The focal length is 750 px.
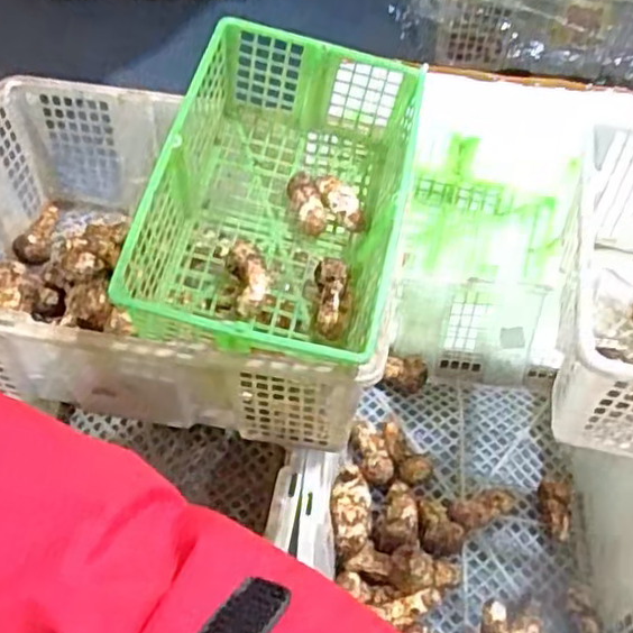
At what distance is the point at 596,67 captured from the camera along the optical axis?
3.847ft

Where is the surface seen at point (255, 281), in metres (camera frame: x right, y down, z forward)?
(-0.055, -0.032, 0.678)

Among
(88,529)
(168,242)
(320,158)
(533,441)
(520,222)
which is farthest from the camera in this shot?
(520,222)

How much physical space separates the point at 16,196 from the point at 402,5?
84.8 centimetres

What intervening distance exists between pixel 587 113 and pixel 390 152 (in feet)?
1.550

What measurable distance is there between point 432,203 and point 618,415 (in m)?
0.491

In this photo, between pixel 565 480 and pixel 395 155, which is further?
pixel 565 480

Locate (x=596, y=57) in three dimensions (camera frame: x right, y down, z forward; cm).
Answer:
(43.6, -40.3, 115.4)

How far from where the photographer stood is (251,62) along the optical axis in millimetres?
777

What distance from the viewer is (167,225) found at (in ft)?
2.232

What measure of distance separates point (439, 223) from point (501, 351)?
21.5 centimetres

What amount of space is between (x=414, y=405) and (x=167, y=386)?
375 mm

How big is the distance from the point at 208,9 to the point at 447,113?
2.512ft

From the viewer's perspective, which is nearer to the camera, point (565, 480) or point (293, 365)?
point (293, 365)

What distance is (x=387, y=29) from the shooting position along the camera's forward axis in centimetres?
148.5

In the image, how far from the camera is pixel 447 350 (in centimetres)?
98.5

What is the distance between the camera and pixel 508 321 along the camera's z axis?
93.5 cm

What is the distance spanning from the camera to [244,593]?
0.861ft

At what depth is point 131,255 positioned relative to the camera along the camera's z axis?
2.000ft

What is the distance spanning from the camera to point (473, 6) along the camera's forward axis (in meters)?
1.108

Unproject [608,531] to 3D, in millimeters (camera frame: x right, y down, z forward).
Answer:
(329, 242, 829)

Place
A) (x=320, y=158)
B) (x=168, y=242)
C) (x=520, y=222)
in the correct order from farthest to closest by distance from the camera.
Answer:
(x=520, y=222) → (x=320, y=158) → (x=168, y=242)

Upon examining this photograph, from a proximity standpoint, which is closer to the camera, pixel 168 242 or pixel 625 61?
pixel 168 242
